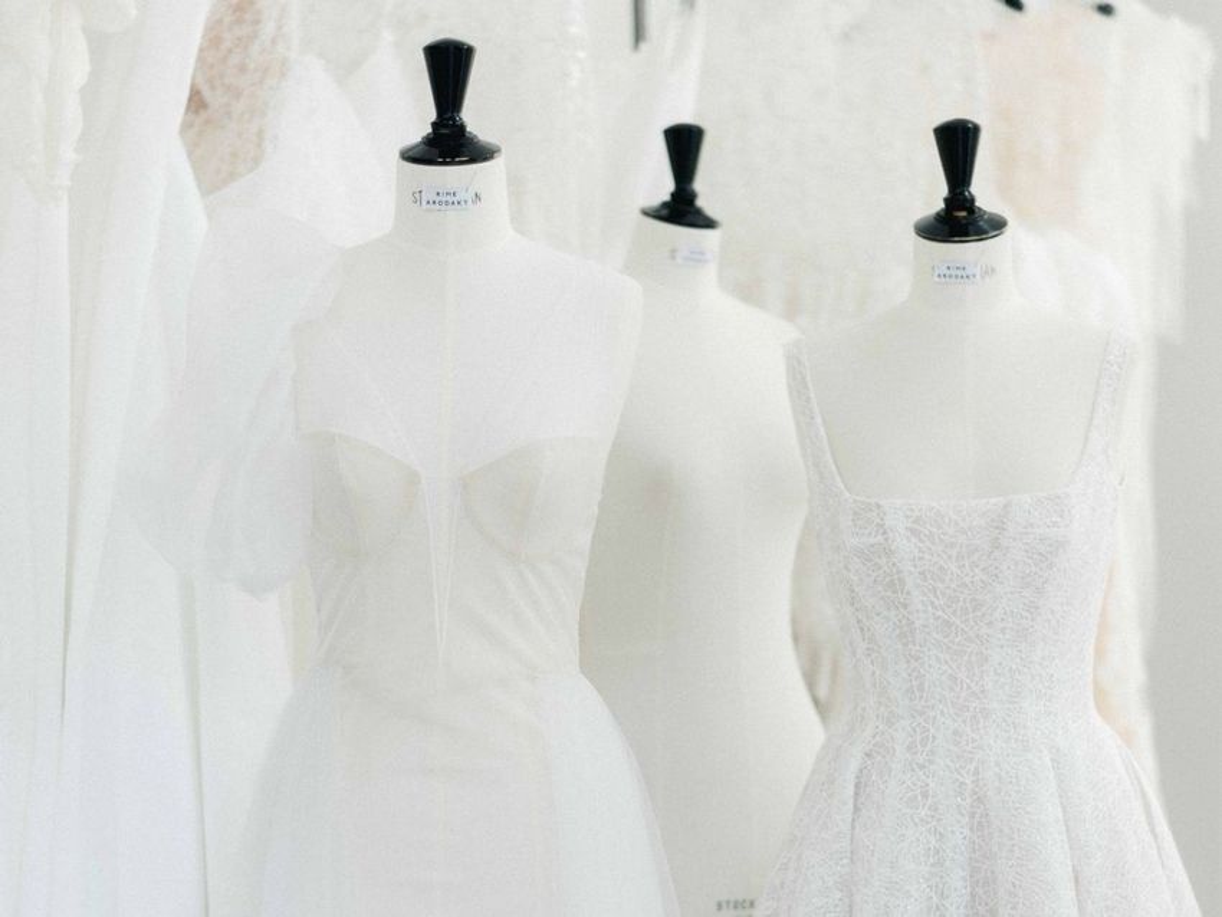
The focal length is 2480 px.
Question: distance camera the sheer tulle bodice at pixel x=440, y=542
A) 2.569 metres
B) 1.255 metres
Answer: A) 2.569 metres

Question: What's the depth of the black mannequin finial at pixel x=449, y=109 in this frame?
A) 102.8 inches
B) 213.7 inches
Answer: A) 102.8 inches

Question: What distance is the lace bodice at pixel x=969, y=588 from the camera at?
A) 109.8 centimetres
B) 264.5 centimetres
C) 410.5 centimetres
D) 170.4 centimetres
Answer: B) 264.5 centimetres

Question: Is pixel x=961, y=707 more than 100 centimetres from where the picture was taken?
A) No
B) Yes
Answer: B) Yes

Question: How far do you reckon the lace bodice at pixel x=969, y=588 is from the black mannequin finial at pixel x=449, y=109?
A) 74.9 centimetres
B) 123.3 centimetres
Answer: A) 74.9 centimetres

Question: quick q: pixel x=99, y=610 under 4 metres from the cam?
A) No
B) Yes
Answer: B) Yes

